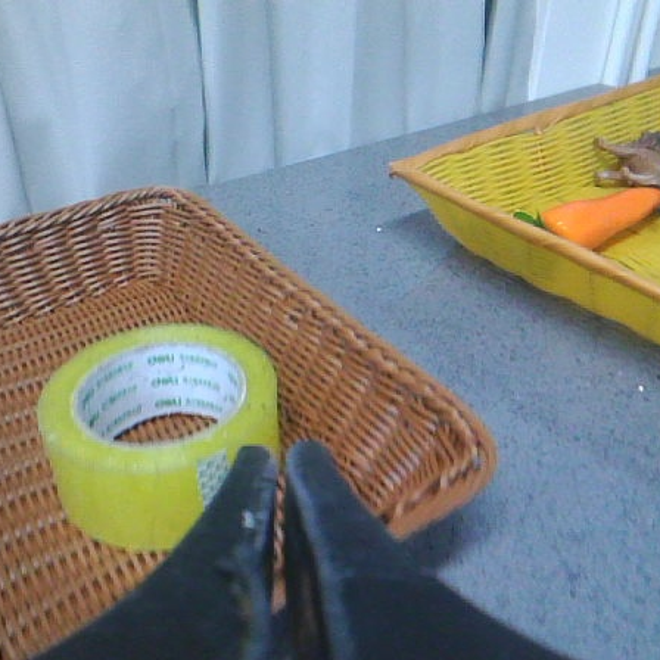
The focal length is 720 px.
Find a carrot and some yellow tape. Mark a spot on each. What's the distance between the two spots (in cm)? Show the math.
Carrot: pixel (587, 221), depth ~ 50.1 cm
Yellow tape: pixel (134, 497), depth ~ 29.7 cm
Gap across the image ~ 30.5 cm
Depth gap = 50.1 - 29.7 = 20.4 cm
Straight-line distance = sqrt(gap across the image**2 + depth gap**2) = sqrt(30.5**2 + 20.4**2) = 36.7 cm
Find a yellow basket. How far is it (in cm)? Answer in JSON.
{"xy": [619, 286], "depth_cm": 41.0}
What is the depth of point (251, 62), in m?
0.638
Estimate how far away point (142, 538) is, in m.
0.312
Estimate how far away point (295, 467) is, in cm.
10.0
